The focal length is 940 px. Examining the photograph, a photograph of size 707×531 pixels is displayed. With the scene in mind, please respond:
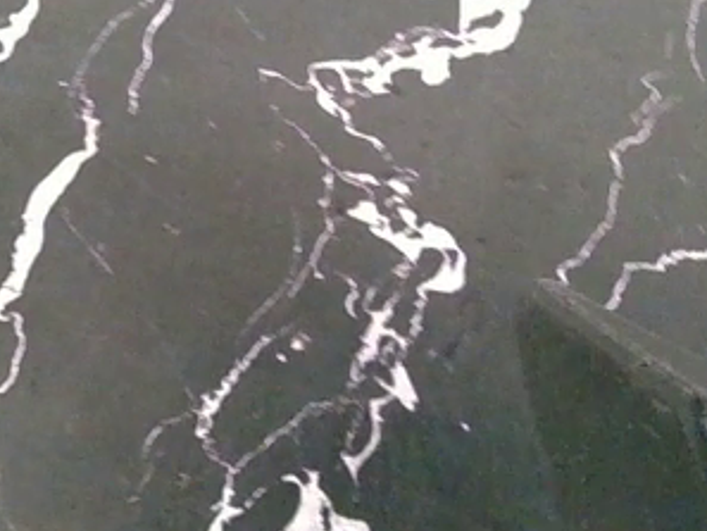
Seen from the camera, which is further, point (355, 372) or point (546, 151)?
point (546, 151)

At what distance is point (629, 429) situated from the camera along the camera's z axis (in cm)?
11.5

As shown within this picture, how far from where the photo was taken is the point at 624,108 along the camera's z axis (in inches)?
9.25

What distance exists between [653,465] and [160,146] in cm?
16.0

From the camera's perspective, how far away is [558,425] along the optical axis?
5.44 inches

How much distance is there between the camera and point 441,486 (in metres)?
0.200

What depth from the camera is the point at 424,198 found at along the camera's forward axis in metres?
0.227

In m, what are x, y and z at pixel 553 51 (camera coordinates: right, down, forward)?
(0.051, -0.055, 0.242)

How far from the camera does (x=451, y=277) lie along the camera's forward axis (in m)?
0.219

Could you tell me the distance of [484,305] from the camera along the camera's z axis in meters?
0.215

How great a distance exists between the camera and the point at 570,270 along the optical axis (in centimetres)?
21.8

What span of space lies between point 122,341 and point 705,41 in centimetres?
16.2

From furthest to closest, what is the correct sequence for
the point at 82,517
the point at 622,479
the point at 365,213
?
1. the point at 365,213
2. the point at 82,517
3. the point at 622,479

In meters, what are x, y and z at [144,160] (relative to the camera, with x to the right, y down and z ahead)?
(-0.054, -0.027, 0.234)

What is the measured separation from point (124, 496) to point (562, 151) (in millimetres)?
129

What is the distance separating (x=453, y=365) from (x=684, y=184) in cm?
7.0

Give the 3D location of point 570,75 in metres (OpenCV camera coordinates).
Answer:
(0.054, -0.048, 0.239)

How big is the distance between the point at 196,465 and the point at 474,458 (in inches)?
2.31

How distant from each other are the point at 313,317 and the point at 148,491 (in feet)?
0.172

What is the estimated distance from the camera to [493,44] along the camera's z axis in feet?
0.800

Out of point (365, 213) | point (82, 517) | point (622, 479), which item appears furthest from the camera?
point (365, 213)

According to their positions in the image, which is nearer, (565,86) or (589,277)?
(589,277)
